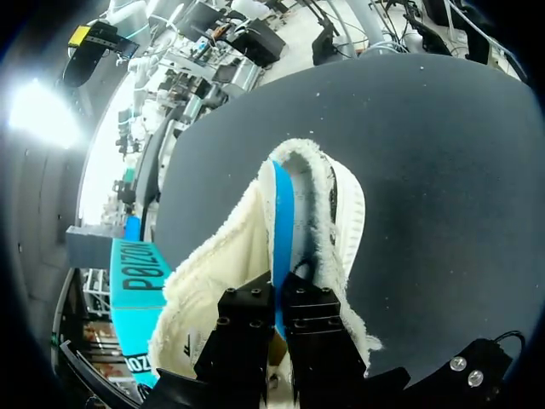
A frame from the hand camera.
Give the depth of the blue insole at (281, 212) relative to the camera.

3.7 inches

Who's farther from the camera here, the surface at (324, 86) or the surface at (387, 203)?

The surface at (324, 86)

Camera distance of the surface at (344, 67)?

6.0 inches

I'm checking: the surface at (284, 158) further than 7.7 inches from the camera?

No

